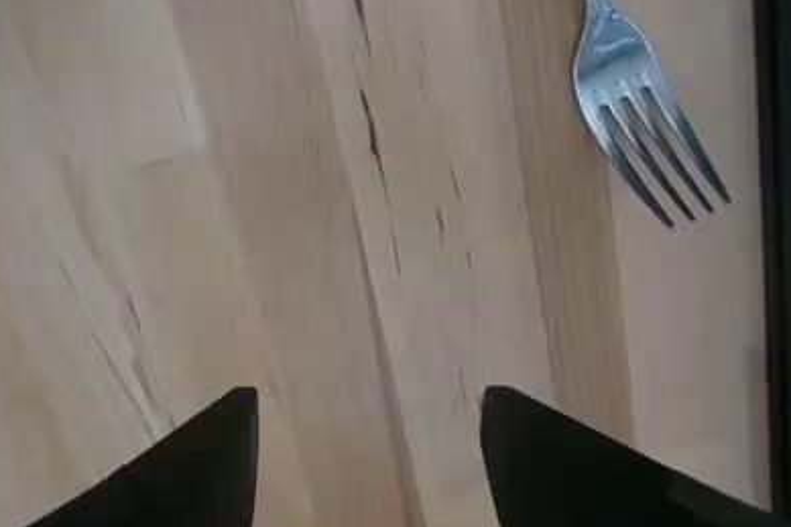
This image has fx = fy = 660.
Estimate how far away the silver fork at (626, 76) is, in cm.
21.0
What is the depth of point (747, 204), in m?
0.231
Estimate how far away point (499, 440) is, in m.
0.097
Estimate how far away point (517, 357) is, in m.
0.249
